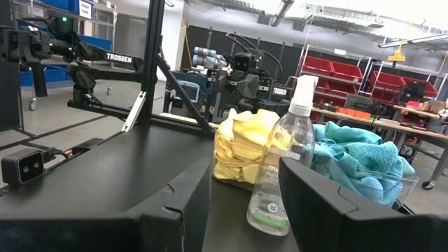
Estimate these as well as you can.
1. If the gripper were to line up with the blue towel at pixel (353, 157), would it shift left or right?
right
2. If the gripper were to line up with the bottle at pixel (290, 143), would it shift left or right?
right
3. From the tips of the fingers, how far forward along the approach axis is the blue towel at pixel (353, 157) (centimetres)? Roughly is fine. Digits only.
31
